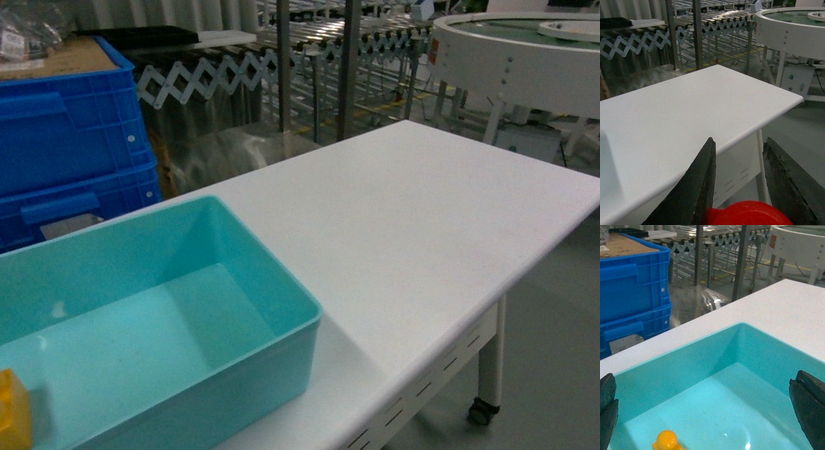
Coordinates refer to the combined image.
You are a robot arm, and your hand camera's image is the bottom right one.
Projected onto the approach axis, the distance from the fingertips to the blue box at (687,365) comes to 22.1 cm.
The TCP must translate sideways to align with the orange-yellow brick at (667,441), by 3.1 cm to the left.
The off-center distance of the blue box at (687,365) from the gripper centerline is 0.5 cm to the left.
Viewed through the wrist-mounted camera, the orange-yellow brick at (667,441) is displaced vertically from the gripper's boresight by 18.6 cm down.
